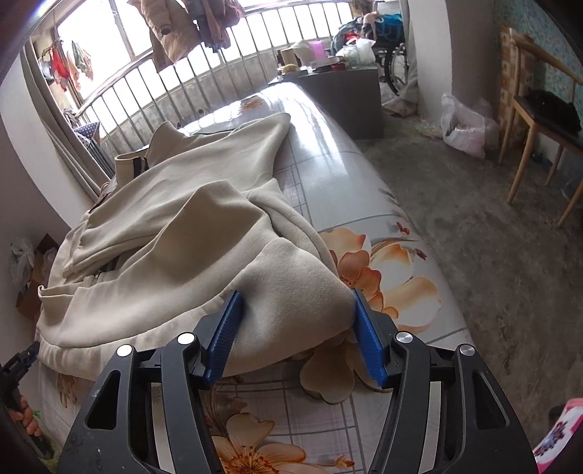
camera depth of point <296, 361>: 0.109 m
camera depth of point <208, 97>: 1.653 m
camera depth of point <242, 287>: 0.115 m
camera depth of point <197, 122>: 0.488 m
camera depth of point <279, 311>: 0.100 m
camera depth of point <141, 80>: 1.236 m
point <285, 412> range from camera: 0.094 m
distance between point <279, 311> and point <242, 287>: 0.027 m
